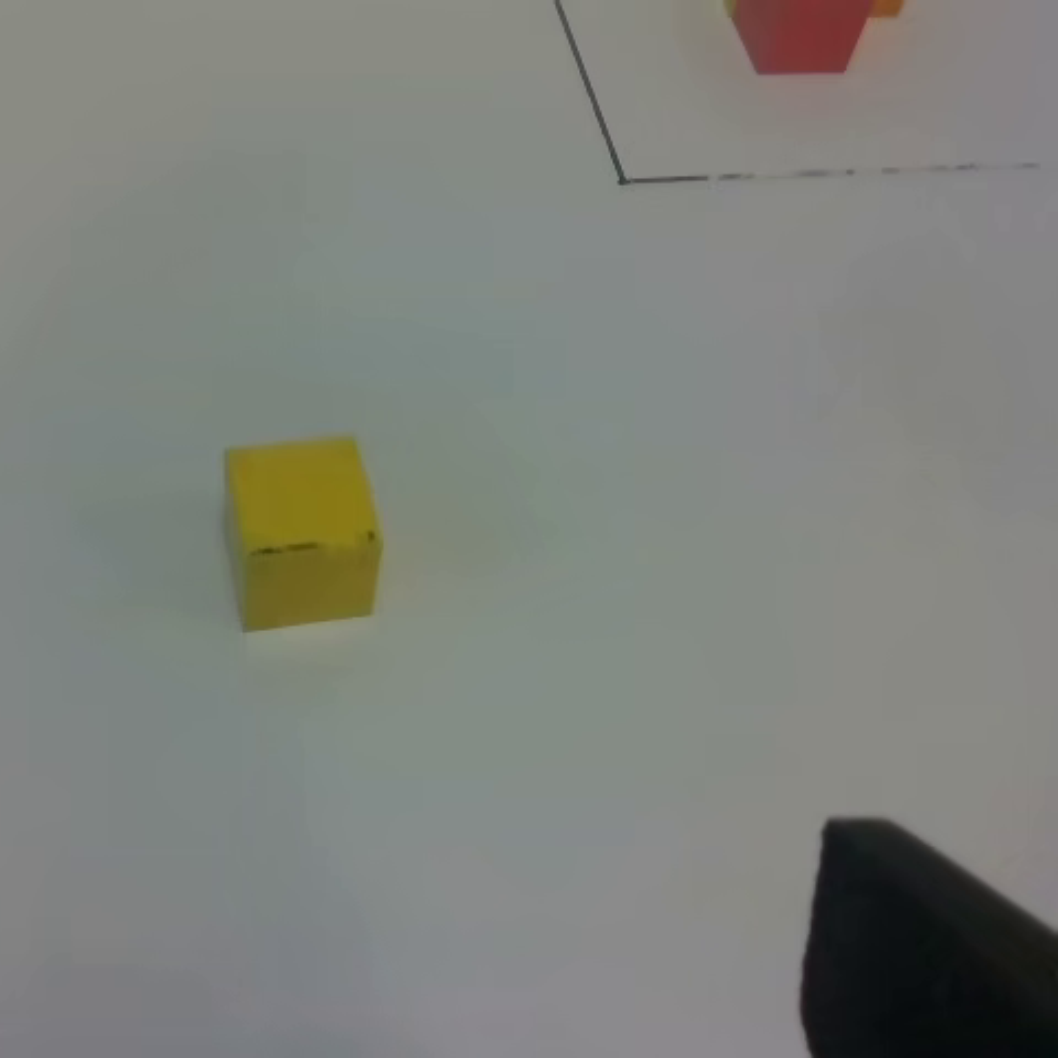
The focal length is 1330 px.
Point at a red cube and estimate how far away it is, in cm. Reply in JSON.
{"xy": [790, 34], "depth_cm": 54.7}
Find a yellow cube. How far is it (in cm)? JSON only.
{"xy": [300, 516], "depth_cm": 37.2}
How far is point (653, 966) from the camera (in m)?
0.350
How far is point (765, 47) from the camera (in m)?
0.556
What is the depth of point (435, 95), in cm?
54.3
